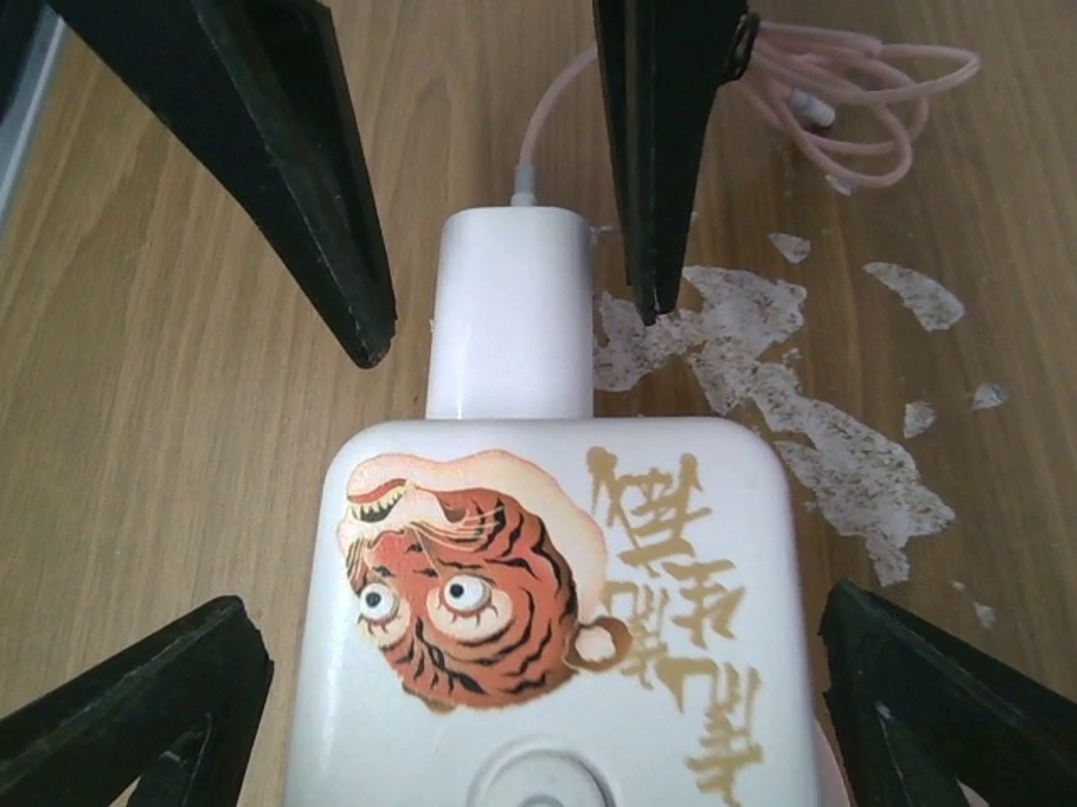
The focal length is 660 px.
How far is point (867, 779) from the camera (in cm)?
8.2
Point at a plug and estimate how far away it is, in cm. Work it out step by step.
Position in the image: (512, 313)
Edge pixels: (435, 305), (591, 305)
Span in pixels = 591 - 435 = 156 px
Actual span ~ 2.5 cm
Distance from the camera = focal length * actual span / span in pixels = 660 * 2.5 / 156 = 10.6 cm
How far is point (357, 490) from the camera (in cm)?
7.8
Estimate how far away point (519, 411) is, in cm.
9.5
